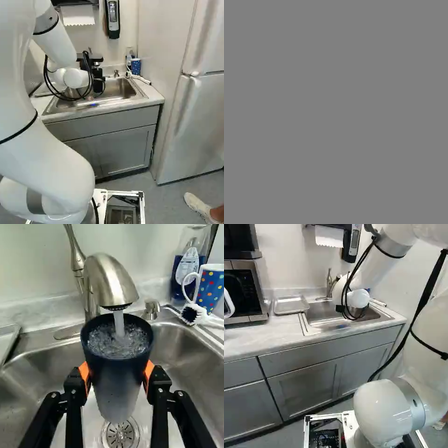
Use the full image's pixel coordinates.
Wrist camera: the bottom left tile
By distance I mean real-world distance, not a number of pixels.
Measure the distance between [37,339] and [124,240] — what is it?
0.407 metres

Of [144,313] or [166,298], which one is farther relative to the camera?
[166,298]

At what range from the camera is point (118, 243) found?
1.187ft

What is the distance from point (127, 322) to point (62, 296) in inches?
13.20

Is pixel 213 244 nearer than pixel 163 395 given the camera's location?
No

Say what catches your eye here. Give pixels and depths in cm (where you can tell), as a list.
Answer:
- cup (114,387)
- drain (122,437)
- faucet (113,280): 12.9 cm

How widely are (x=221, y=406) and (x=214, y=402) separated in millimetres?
19

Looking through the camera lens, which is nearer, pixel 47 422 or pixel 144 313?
pixel 47 422

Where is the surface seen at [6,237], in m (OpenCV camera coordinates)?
(-0.266, -0.249, 0.298)

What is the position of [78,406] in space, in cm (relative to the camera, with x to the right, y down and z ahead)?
(-3.1, 6.6, 10.8)

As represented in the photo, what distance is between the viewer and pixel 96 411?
0.337m

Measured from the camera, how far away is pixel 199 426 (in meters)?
0.084

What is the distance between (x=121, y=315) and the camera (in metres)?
0.133

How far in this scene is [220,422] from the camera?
0.891ft

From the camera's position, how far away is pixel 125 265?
40.0 cm

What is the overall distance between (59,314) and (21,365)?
192mm

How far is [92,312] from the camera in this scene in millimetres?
327

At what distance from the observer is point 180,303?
1.463 feet
